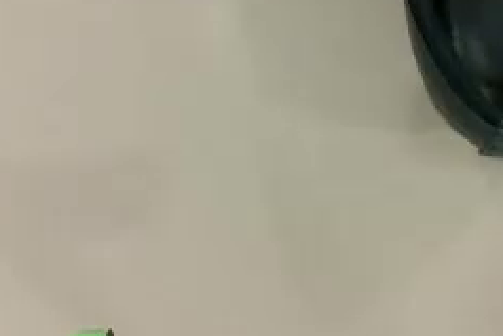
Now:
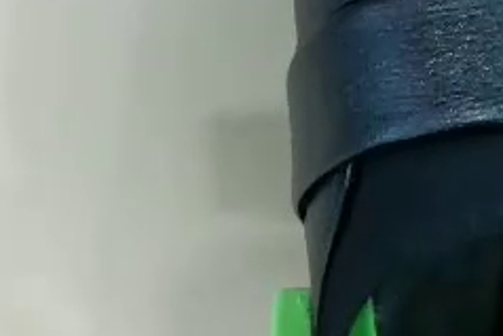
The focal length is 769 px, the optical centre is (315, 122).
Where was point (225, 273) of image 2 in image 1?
[318, 26]
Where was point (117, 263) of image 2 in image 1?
[244, 19]
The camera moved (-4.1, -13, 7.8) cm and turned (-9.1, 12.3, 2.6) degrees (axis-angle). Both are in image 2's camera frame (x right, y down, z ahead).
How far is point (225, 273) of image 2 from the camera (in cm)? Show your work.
Same point in image 1: (318, 26)
Lens distortion: small
Corrected for the turn = (318, 26) rotated by (9.1, -12.3, -2.6) degrees = (140, -102)
Parallax in y = -102 − 273 = -375 px
Pixels from centre = -102 − 122 = -224 px
Depth = (focal length × move down − pixels from centre × move ahead) ÷ parallax = (769 × (-13) − (-224) × 7.8) ÷ (-375) = (-9997 − (-1747.2)) ÷ (-375) = -8249.8 ÷ (-375) = 22.0 cm
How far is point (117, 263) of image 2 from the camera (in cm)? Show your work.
Same point in image 1: (244, 19)
Lens distortion: too large to triangulate
Depth ≈ 21.7 cm
